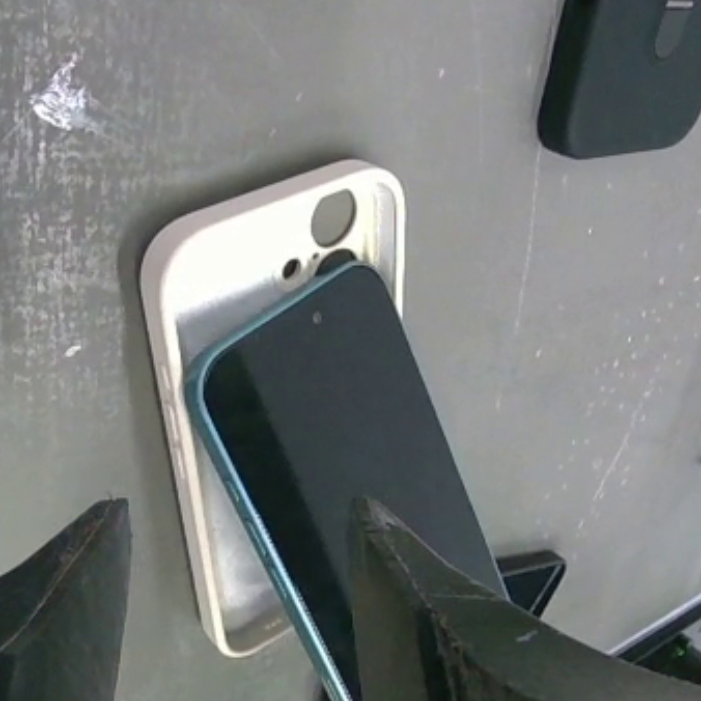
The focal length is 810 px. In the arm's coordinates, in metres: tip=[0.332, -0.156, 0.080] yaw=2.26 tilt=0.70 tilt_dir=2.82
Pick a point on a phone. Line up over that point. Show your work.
Phone: pixel (314, 413)
Going straight down, the gripper lands at: (80, 385)
Error right in the image ≈ 0.055 m
Error up in the image ≈ -0.015 m
Image right, in the arm's axes = (cos(yaw), sin(yaw)) = (cos(2.26), sin(2.26)) = (-0.636, 0.772)
Image up, in the arm's axes = (-sin(yaw), cos(yaw)) = (-0.772, -0.636)
Move = error right · image right + error up · image up = 0.055 · (-0.636, 0.772) + (-0.015) · (-0.772, -0.636) = (-0.023, 0.052) m
New position = tip + move = (0.332, -0.156) + (-0.023, 0.052) = (0.309, -0.104) m
Distance to move = √((-0.023)² + 0.052²) = 0.057 m
Lined up before moving (within 0.02 m)? 0.057 ≥ 0.02, so no
